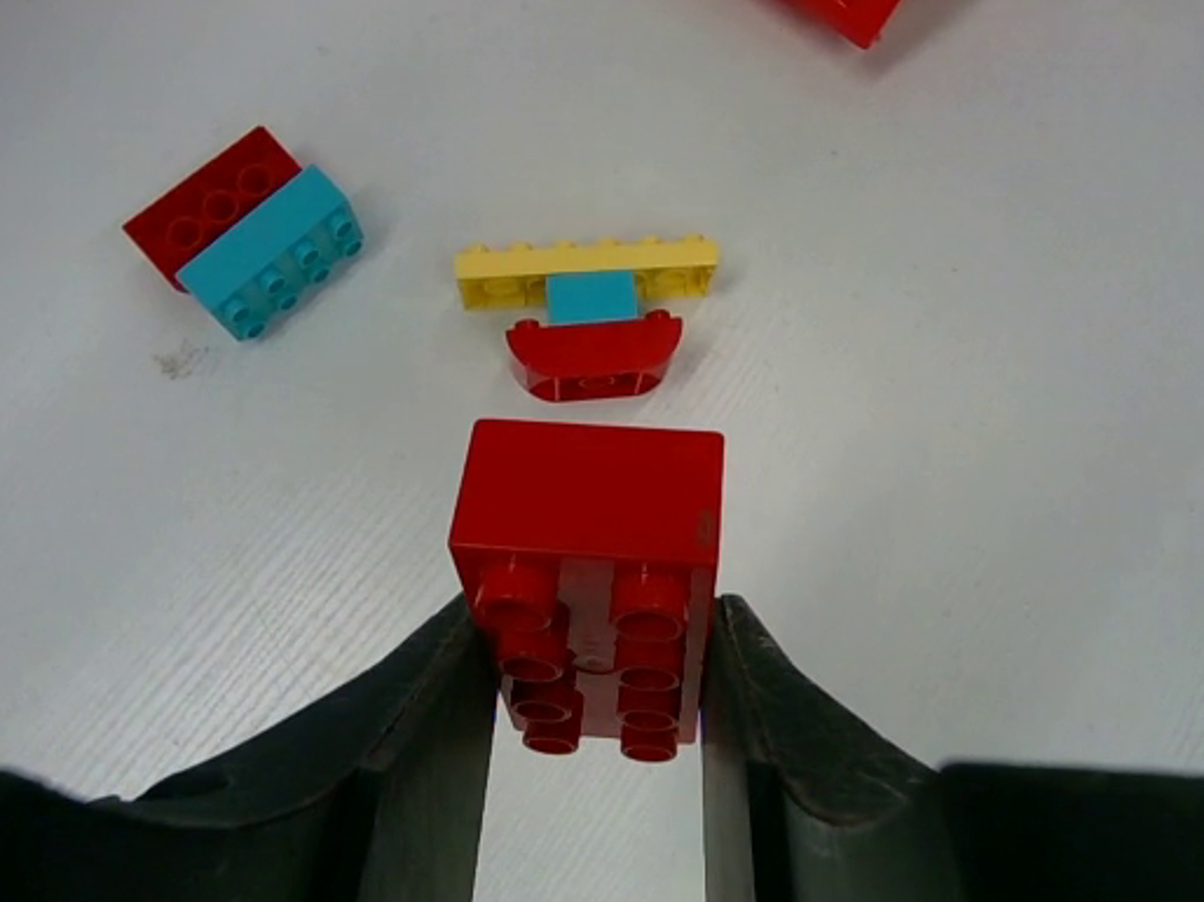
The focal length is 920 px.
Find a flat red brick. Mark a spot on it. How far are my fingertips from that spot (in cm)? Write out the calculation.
Where the fingertips would meet: at (589, 615), depth ≈ 14.9 cm
Flat red brick: at (207, 190), depth ≈ 33.3 cm
Forward = object depth - fingertip depth = 33.3 - 14.9 = 18.4 cm
Right of the fingertips ≈ -14.7 cm
Down from the fingertips ≈ -13.4 cm
Distance = √(forward² + right² + down²) = √(18.4² + (-14.7)² + (-13.4)²) = 27.1 cm
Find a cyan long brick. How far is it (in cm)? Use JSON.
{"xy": [282, 249], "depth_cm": 32.0}
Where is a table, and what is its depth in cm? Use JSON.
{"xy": [1102, 401], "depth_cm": 36.6}
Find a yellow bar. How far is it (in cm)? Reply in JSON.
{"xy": [586, 261], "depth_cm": 32.7}
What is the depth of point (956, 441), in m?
0.359
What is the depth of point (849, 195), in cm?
37.3
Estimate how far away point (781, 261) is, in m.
0.366
